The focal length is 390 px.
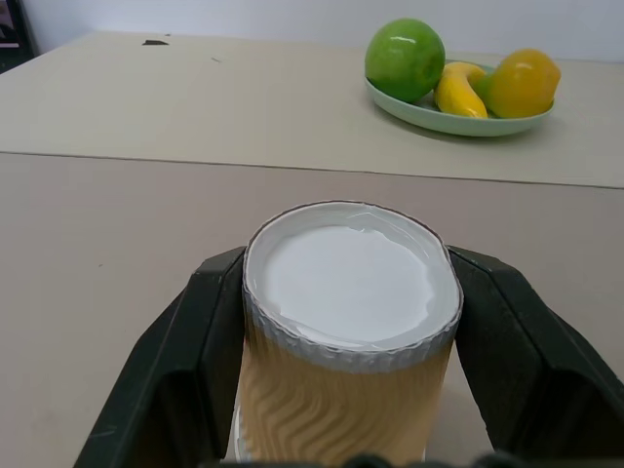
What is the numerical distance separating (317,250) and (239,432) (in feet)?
0.19

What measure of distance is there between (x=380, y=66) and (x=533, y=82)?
0.477 feet

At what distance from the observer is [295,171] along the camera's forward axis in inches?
11.90

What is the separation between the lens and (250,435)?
4.01 inches

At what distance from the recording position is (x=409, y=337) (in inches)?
3.03

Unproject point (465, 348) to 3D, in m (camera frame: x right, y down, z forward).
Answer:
(0.034, 0.026, 0.087)

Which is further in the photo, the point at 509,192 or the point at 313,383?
the point at 509,192

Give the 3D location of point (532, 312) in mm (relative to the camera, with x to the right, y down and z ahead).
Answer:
(39, 14, 68)

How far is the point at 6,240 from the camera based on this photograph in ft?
0.72

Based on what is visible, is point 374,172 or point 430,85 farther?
point 430,85

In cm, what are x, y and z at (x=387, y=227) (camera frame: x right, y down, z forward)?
(2.1, -0.2, 10.8)

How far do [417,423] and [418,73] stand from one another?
35.5 cm

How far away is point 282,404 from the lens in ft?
0.28

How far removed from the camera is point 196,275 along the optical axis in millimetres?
79

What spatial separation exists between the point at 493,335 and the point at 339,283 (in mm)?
35

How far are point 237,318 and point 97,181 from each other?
0.24 meters

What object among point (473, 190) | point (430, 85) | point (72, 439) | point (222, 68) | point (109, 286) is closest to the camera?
point (72, 439)

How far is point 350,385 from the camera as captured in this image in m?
0.08

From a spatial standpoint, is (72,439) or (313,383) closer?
(313,383)

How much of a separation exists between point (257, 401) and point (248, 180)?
0.700ft

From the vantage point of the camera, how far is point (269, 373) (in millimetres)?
85

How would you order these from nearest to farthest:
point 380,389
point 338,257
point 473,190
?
point 380,389
point 338,257
point 473,190

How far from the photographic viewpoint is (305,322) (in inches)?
3.13
